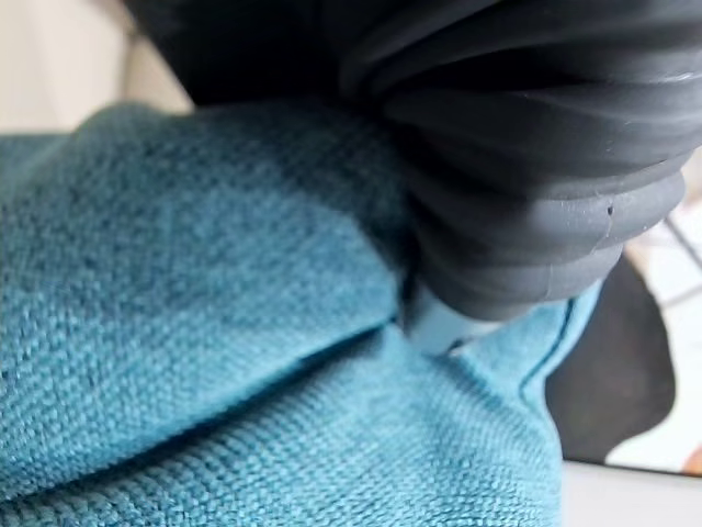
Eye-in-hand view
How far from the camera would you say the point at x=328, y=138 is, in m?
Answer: 0.069 m or so.
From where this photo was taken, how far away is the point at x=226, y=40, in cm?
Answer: About 6.7 cm.
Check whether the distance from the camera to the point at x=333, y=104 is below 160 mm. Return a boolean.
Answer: true
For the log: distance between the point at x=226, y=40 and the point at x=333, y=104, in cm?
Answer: Somewhere around 2.4 cm.
